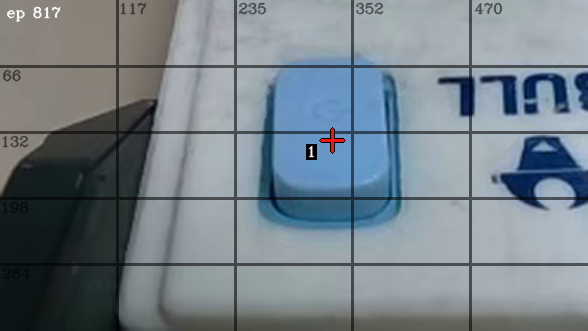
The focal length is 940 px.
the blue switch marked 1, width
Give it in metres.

Width-wise, the blue switch marked 1 comes in at 0.012m.

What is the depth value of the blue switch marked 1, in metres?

The camera sees the blue switch marked 1 at a depth of 0.085m.

